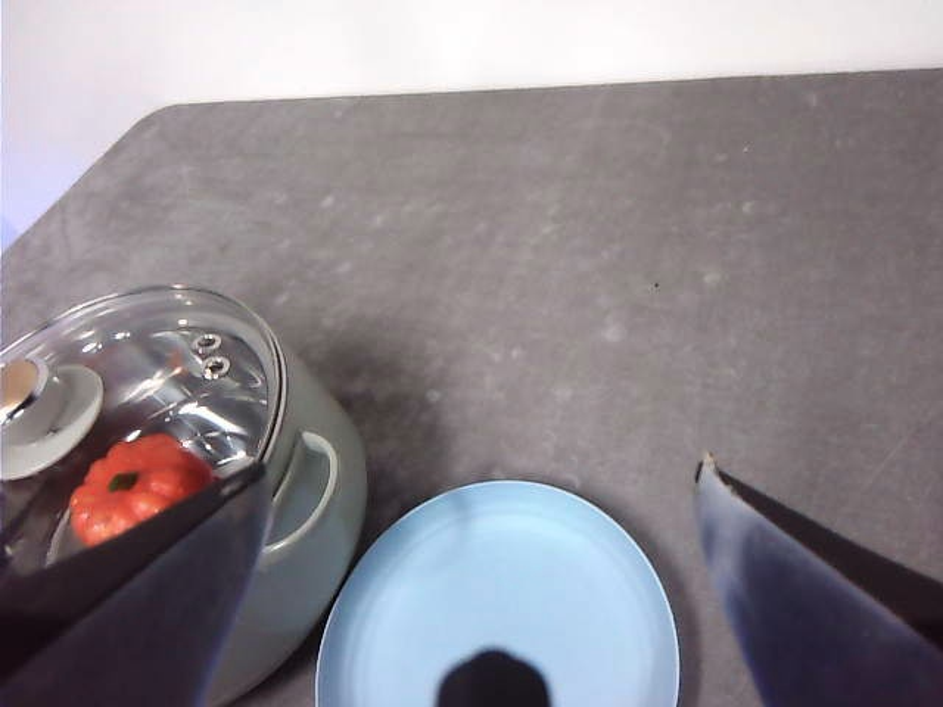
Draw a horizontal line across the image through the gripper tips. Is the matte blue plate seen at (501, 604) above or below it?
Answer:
below
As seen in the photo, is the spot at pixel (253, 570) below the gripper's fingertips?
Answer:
yes
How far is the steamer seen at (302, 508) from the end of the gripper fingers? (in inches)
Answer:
9.5 inches
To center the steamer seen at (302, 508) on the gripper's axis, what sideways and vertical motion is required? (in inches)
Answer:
left: 3.7 inches; down: 5.1 inches
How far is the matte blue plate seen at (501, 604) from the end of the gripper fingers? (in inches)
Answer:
11.1 inches
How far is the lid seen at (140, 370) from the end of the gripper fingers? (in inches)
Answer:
15.4 inches
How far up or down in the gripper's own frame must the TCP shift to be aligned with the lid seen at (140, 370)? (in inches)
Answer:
down: 4.0 inches
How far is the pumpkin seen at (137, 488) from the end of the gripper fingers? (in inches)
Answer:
12.6 inches
